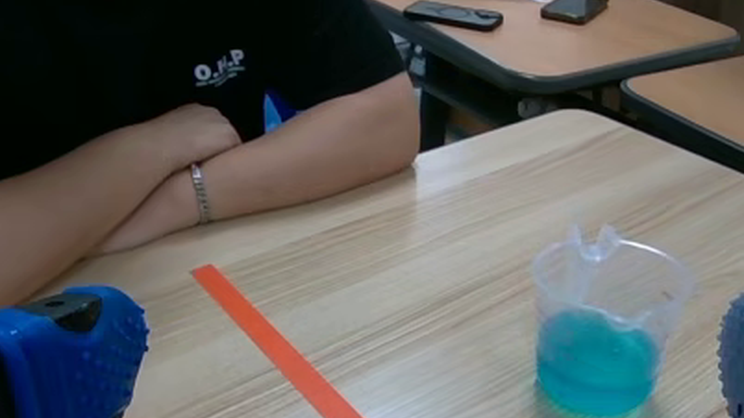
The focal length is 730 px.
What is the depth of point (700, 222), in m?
0.674
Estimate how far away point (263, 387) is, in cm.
47.9
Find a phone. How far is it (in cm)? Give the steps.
Position in the image: (578, 8)
Edge pixels: (550, 3), (601, 12)
Size in the image = √((601 − 550)² + (12 − 3)²) = 52 px
Real size ≈ 8.7 cm
Depth = focal length × real size / size in the image = 730 × 8.7 / 52 = 122.1 cm
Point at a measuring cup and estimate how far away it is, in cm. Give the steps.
Position in the image: (615, 295)
Edge pixels: (561, 405), (627, 240)
Size in the image = √((627 − 561)² + (405 − 240)²) = 178 px
Real size ≈ 11.7 cm
Depth = focal length × real size / size in the image = 730 × 11.7 / 178 = 48.0 cm
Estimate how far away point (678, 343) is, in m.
0.528
